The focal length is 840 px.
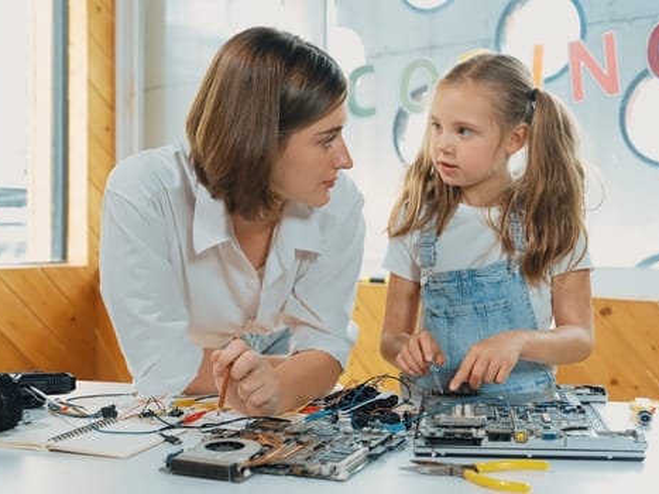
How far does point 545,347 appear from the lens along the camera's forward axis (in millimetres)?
1331

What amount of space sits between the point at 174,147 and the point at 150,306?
31 cm

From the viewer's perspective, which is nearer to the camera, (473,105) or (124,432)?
(124,432)

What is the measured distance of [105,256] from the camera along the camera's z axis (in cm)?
134

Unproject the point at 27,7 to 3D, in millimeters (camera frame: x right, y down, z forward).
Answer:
(-1148, -910, 3215)

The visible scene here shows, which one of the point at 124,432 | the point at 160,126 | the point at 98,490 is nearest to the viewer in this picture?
the point at 98,490

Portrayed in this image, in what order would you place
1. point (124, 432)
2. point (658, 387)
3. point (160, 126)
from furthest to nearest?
point (160, 126) > point (658, 387) > point (124, 432)

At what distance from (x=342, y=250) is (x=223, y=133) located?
1.00 feet

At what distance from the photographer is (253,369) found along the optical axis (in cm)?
111

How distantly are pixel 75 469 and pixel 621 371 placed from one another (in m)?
1.67

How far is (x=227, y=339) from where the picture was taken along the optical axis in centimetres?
159

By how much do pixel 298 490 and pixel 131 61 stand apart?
9.42 ft

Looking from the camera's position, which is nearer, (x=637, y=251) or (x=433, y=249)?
(x=433, y=249)

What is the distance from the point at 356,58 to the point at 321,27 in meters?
0.21

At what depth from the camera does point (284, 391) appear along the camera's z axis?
3.91 feet

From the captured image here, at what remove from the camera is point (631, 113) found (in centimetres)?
228

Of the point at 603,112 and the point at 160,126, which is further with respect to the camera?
the point at 160,126

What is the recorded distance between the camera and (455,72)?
157 cm

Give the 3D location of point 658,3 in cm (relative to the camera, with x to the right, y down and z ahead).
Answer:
(88, -65, 223)

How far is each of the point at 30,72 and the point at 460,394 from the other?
100.0 inches

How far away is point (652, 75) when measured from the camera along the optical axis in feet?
7.34

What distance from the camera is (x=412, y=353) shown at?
4.08 feet

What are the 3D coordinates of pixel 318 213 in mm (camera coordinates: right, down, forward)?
(-20, -58, 1478)
